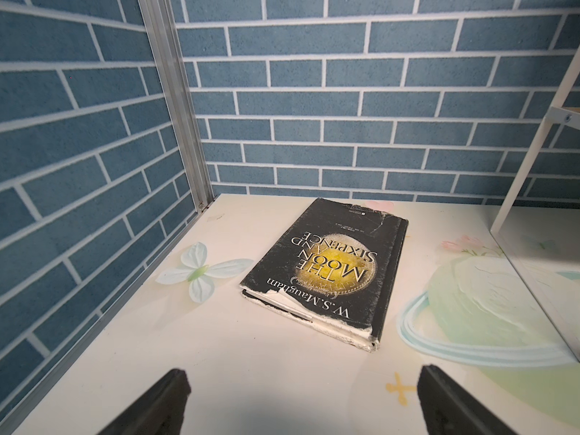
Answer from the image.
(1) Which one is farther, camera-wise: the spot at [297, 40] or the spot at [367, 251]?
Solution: spot at [297, 40]
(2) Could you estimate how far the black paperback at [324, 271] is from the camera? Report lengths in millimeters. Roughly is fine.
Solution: 281
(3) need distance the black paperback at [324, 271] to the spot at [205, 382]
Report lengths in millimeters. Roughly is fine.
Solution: 154
